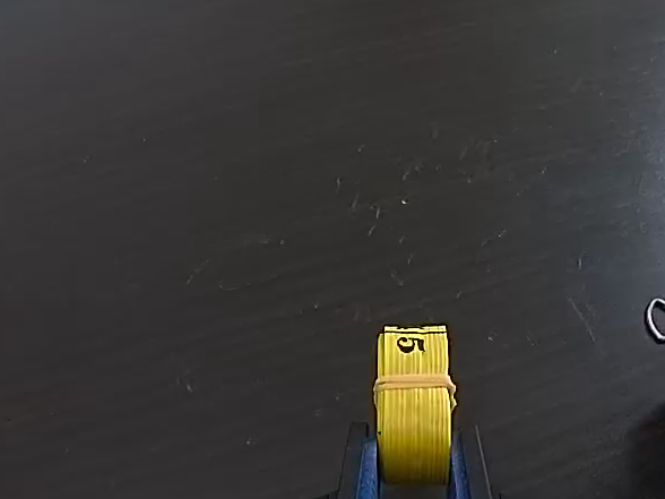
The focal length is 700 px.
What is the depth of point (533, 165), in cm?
22.1
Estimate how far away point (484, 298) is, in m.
0.191
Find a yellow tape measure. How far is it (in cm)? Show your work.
Pixel: (413, 393)
Edges: (414, 327), (414, 482)
Size in the image = 482 - 327 = 155 px
Actual size ≈ 2.7 cm
Depth = focal length × actual size / size in the image = 700 × 2.7 / 155 = 12.2 cm
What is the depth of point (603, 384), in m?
0.178
